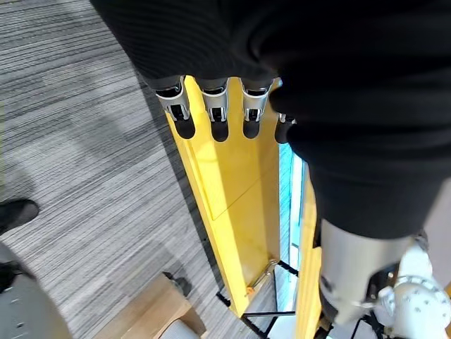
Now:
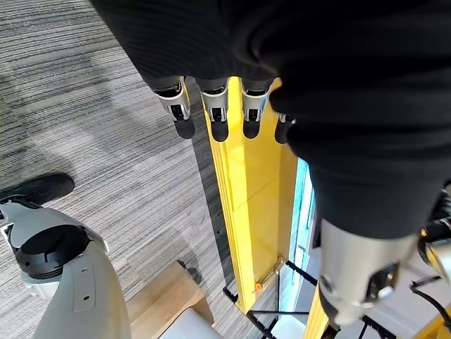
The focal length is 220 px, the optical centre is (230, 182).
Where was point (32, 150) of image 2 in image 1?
out of view
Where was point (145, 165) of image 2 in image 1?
[116, 181]
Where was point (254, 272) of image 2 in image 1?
[244, 276]
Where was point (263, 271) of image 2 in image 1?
[255, 274]
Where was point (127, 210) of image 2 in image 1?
[101, 228]
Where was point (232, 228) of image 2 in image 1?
[214, 237]
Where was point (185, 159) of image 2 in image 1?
[161, 170]
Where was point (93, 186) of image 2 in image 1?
[60, 207]
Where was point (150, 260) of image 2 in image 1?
[133, 275]
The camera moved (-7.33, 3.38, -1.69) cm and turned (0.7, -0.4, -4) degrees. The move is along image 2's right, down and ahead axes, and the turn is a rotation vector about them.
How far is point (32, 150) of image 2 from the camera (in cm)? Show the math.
Match in image 1: out of view, so can't triangulate
Depth by eye ≈ 49.8 cm
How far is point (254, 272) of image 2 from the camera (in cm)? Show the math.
Match in image 1: (244, 276)
Lens distortion: small
Without the rotation = (244, 276) rotated by (-0.7, 0.4, 4) degrees = (239, 280)
Shift in x = 239 - 254 = -15 px
Pixels from centre = 239 - 230 = 9 px
Depth = (focal length × move right - pixels from centre × move ahead) / shift = (220 × (-7.33) - 9 × (-1.69)) / (-15) = (-1612.6 - (-15.21)) / (-15) = -1597.39 / (-15) = 106.5 cm
